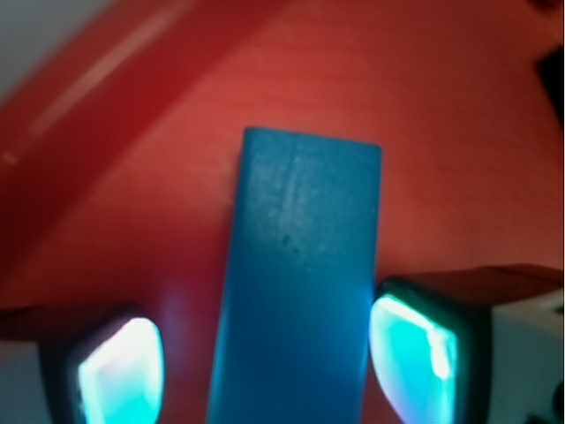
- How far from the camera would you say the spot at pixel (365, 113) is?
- That's 8.4 cm.
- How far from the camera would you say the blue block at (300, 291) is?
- That's 6.2 cm.
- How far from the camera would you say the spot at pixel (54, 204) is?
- That's 7.1 cm.
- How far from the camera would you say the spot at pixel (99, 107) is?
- That's 7.3 cm.
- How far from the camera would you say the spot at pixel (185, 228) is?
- That's 7.5 cm.
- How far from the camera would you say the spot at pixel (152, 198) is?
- That's 7.4 cm.
